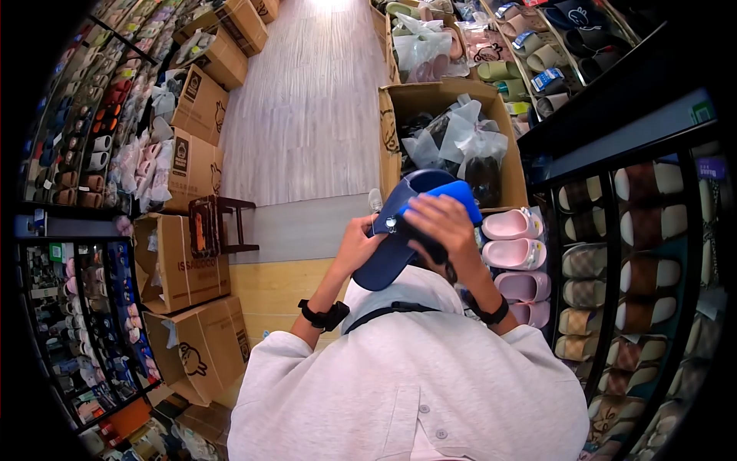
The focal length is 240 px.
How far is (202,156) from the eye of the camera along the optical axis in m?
1.35

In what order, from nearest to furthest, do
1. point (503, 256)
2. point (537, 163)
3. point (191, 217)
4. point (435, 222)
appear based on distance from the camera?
point (435, 222) < point (503, 256) < point (537, 163) < point (191, 217)

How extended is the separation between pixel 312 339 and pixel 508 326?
396 mm

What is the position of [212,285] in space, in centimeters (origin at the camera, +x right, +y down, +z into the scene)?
(-117.0, 38.2, 136.4)

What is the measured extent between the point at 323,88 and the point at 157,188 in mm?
1449

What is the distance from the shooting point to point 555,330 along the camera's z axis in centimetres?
58.7

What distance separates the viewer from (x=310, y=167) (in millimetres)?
1577

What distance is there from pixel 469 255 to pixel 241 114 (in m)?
2.15

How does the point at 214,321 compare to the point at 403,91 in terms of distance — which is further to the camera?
the point at 214,321

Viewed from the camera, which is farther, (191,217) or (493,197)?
(191,217)

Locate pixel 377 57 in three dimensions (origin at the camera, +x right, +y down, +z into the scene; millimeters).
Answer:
(9, -1530, 1644)

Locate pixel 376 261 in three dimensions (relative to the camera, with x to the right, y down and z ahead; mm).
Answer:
(1, 56, 451)

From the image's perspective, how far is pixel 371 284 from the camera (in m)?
0.48

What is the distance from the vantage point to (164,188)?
3.166ft

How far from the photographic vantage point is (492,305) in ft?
1.28

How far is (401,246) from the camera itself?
437 millimetres

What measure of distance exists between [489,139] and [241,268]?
1810mm

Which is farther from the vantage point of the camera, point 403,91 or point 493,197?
point 493,197

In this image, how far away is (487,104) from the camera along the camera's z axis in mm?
826

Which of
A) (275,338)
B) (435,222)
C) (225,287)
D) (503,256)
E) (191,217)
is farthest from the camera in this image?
(225,287)

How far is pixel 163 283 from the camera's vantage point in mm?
927

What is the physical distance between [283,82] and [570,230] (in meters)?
2.24

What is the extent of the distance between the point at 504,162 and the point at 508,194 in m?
0.13
